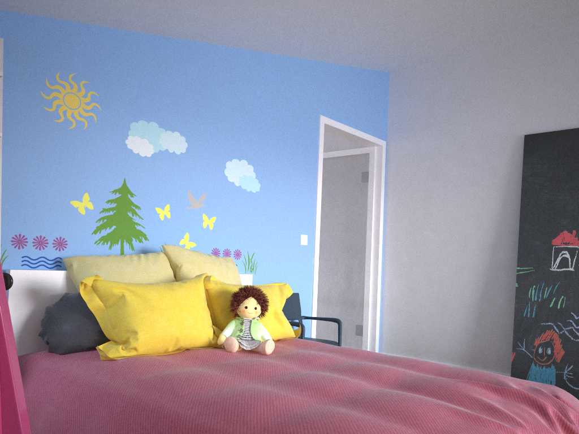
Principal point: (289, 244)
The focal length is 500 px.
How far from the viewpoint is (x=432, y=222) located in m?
4.55

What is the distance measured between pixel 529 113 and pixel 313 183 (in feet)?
6.02

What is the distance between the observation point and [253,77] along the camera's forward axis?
11.7 feet

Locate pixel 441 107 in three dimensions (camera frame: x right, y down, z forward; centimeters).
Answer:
(139, -125, 456)

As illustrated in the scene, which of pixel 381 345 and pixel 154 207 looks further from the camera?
pixel 381 345

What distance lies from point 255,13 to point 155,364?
77.1 inches

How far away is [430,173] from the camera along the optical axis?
181 inches

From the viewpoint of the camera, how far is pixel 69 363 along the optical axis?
2072mm

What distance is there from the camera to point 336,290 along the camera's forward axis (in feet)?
16.6

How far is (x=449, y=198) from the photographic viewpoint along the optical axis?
176 inches

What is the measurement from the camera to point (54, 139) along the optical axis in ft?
8.28

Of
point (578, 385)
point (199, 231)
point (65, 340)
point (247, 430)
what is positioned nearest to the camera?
point (247, 430)

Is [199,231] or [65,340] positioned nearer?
[65,340]

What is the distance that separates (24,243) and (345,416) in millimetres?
1824

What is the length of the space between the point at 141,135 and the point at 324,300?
9.25ft

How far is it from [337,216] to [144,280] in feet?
9.51

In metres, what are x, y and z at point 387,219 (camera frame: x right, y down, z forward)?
(0.95, -0.24, 4.87)

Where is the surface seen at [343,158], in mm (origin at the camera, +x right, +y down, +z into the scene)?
(550, -877, 5099)

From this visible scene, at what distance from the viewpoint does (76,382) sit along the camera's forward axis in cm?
188

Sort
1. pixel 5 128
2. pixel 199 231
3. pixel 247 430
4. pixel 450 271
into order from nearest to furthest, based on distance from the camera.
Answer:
1. pixel 247 430
2. pixel 5 128
3. pixel 199 231
4. pixel 450 271

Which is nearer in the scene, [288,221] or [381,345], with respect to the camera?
[288,221]

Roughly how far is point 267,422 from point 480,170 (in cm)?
355

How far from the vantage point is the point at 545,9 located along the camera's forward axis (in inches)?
131
